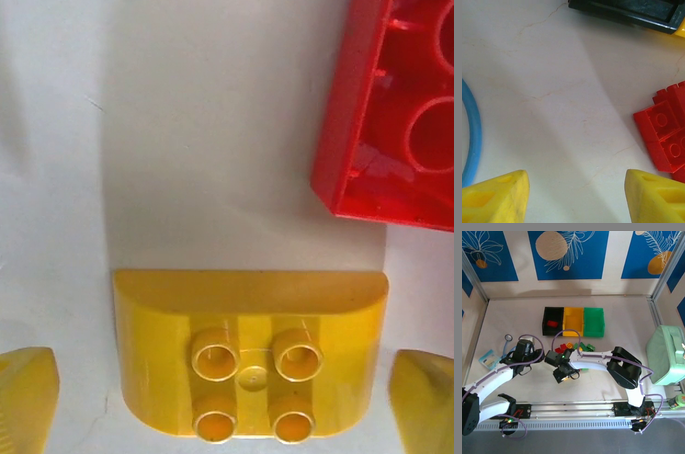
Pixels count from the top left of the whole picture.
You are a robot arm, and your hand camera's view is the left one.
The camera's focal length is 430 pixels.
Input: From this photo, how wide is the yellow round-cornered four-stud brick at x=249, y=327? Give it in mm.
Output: 38 millimetres
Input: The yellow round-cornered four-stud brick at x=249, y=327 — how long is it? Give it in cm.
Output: 6 centimetres
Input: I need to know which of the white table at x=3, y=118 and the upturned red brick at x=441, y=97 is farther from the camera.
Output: the white table
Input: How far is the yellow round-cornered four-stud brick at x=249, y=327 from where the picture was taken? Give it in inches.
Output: 4 inches
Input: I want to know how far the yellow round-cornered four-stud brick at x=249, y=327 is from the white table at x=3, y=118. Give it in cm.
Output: 7 centimetres
